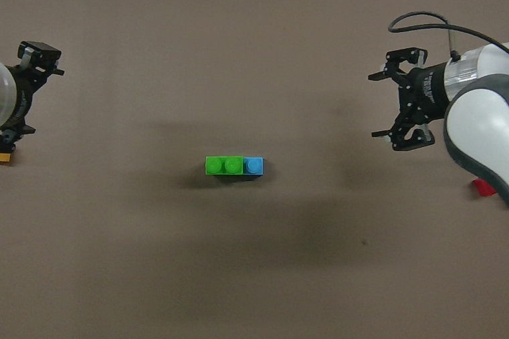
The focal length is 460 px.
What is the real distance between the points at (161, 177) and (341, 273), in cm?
37.3
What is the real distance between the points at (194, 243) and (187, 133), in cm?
20.3
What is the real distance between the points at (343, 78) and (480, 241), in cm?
39.0
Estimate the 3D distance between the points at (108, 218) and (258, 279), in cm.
29.7
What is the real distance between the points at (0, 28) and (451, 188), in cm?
90.6
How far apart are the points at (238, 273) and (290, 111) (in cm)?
31.1
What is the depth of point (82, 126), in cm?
85.0
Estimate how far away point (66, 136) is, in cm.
85.0
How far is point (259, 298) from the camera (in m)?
0.819
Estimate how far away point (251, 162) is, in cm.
79.9
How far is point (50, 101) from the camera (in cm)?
85.8
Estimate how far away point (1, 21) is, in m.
0.881
